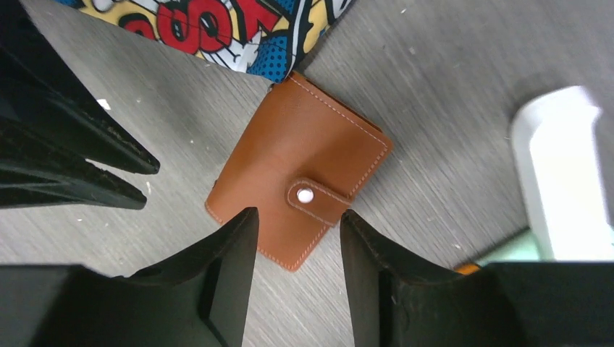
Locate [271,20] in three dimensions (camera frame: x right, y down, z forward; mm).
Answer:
(-17, -87, 173)

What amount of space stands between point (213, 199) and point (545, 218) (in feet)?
0.619

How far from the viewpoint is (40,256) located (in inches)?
10.07

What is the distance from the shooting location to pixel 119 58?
0.199 m

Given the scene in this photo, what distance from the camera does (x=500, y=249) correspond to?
19.4 cm

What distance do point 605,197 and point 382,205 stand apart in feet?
0.412

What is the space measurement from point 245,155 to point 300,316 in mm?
132

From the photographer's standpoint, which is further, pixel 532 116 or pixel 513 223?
pixel 513 223

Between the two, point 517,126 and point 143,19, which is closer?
point 517,126

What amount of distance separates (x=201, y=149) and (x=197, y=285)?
15.6 cm

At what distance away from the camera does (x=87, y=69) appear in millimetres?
205

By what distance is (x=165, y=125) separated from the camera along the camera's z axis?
208 mm

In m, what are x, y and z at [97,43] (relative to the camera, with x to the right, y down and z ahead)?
(-0.132, -0.086, 0.199)

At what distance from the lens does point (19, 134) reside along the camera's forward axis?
10.4 cm

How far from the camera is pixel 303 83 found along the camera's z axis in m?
0.171

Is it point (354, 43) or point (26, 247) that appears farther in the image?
point (26, 247)

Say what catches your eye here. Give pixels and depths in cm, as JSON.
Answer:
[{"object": "comic-print cloth", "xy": [231, 22], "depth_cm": 17.8}]

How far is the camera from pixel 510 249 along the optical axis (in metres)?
0.189
